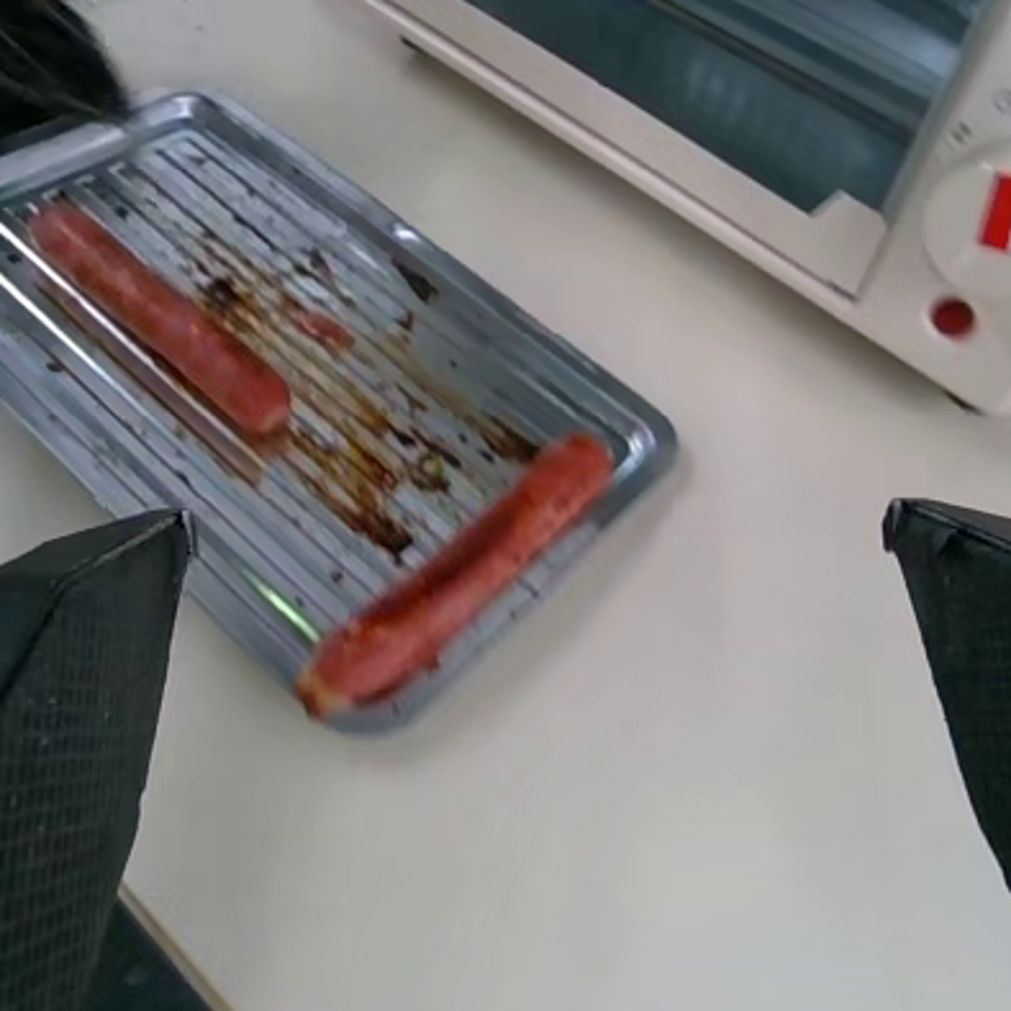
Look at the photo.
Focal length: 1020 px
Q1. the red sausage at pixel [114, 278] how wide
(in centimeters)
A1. 2 centimeters

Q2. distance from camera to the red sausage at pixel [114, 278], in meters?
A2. 0.33 meters

